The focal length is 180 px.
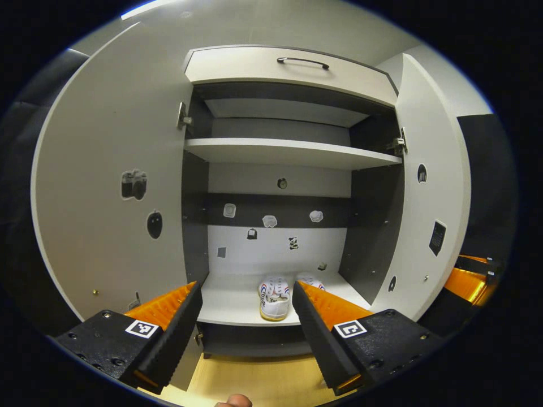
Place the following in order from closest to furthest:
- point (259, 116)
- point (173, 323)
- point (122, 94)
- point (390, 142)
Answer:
1. point (173, 323)
2. point (122, 94)
3. point (390, 142)
4. point (259, 116)

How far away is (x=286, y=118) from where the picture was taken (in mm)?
561

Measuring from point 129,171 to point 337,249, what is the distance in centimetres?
67.9

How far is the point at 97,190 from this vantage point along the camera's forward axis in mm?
97

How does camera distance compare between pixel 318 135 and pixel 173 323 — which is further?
pixel 318 135

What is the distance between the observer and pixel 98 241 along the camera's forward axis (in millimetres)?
96

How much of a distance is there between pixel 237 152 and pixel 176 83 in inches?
9.03

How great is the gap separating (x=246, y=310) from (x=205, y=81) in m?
0.62

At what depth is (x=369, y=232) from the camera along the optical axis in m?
0.49

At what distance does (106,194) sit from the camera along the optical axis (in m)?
0.11

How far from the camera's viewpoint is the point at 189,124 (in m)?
0.29

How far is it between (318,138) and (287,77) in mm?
340

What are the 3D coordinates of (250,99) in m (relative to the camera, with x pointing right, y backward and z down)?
(-0.044, -0.397, -0.307)

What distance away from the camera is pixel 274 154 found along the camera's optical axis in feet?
1.34

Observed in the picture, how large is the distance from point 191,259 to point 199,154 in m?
0.30

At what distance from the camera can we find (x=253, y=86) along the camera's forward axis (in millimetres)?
312

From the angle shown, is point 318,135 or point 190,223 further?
point 318,135

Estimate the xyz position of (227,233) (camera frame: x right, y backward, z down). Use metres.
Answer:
(-0.145, -0.584, 0.113)

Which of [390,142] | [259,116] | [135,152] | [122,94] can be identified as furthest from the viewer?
[259,116]

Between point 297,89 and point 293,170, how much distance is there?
31.8 cm

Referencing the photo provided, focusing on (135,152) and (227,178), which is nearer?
(135,152)

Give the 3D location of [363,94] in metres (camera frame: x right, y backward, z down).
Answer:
(0.230, -0.312, -0.288)

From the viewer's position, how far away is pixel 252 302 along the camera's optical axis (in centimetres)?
42.8
